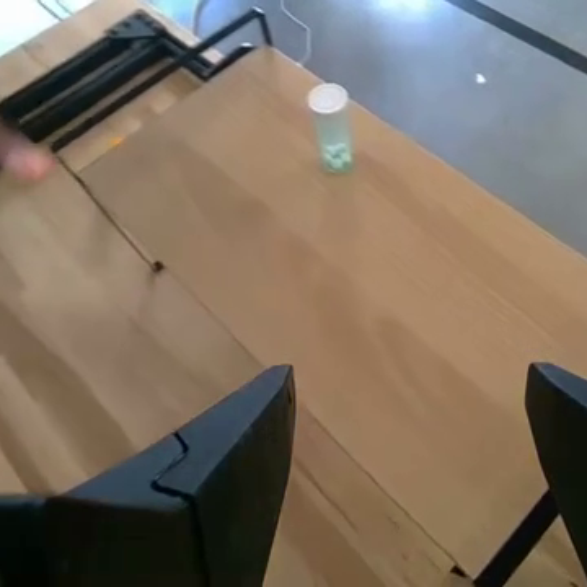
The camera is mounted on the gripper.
Q1. Is the tool tip left of the white cap seen at [328, 97]?
A1. No

Q2. Along the approach direction, how far is the white cap seen at [328, 97] past the fingertips in metres? Round it.
A2. About 0.27 metres along the axis.

